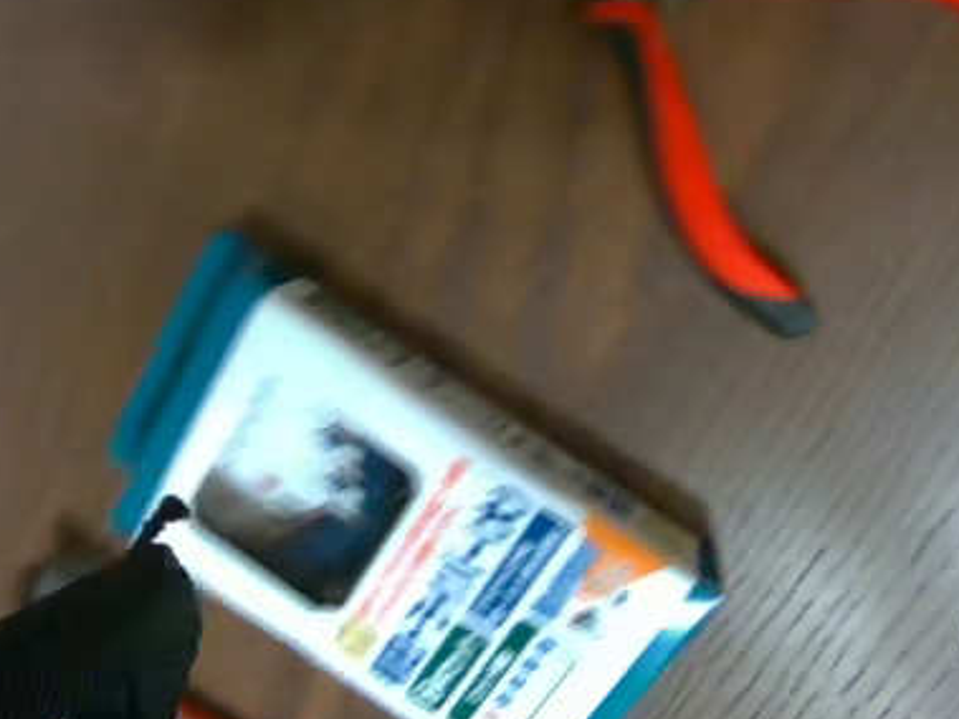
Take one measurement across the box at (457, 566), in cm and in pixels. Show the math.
Actual size ≈ 14.8 cm
Edge pixels: (149, 363), (644, 689)
Size in the image = √((644 - 149)² + (689 - 363)²) = 593 px
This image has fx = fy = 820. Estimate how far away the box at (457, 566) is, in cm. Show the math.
Depth = focal length · actual size / size in the image = 820 · 14.8 / 593 = 20.5 cm
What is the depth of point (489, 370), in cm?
19.9
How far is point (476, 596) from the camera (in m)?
0.19
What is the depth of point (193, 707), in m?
0.23
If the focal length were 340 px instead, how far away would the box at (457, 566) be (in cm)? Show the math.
Depth = focal length · actual size / size in the image = 340 · 14.8 / 593 = 8.5 cm
